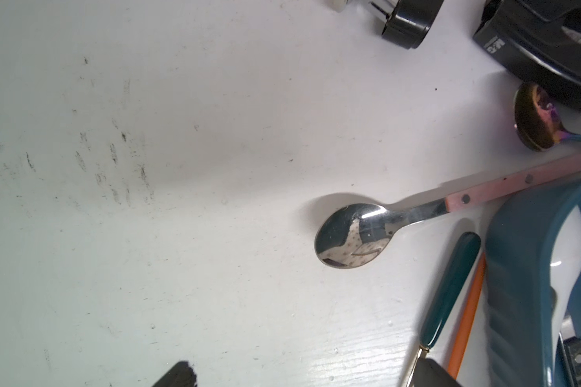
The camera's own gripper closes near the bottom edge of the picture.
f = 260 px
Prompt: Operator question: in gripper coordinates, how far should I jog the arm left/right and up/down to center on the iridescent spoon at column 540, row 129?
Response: It's 6.2 inches right and 2.4 inches up in the gripper's frame.

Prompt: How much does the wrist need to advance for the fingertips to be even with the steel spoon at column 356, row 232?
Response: Approx. 3.5 inches.

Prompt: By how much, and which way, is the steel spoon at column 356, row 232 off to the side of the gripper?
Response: 1.2 inches right, roughly.

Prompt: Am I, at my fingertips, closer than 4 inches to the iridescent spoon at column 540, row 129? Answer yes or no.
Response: no

